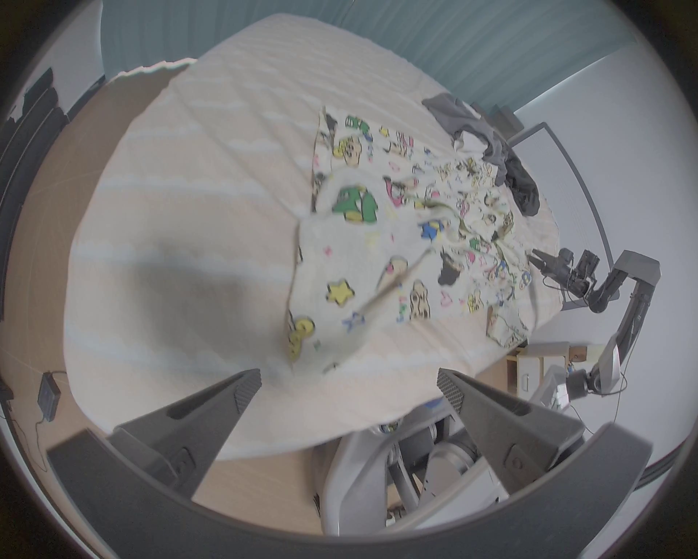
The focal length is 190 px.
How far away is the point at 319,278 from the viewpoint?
16.2 cm

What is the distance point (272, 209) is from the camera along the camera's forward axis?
0.166m

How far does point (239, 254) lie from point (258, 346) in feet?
0.254

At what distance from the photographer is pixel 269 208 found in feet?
0.543

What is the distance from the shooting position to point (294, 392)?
0.457 ft

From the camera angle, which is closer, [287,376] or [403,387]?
[287,376]

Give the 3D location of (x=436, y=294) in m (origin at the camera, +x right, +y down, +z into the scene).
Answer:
(0.110, 0.020, 0.222)

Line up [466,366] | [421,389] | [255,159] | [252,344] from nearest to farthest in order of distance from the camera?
[252,344] < [255,159] < [421,389] < [466,366]

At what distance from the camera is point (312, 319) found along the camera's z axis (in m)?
0.154

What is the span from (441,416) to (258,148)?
741 millimetres

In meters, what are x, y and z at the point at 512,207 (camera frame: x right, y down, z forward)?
(0.633, -0.274, 0.553)

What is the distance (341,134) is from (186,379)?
13.10 inches

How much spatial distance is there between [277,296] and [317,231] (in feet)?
0.222

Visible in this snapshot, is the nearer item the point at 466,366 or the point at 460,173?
the point at 466,366

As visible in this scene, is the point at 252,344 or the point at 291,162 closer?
the point at 252,344

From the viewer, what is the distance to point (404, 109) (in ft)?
1.162

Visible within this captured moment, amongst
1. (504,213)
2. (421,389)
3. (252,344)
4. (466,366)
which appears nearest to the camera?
(252,344)

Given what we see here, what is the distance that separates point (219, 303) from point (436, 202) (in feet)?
1.033

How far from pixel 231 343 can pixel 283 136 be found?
236 millimetres

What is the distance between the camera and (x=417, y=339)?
0.203 m

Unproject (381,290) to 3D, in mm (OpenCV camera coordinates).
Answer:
(32, 12, 180)

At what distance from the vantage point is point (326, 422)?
146 millimetres

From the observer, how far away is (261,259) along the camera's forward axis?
0.153 m
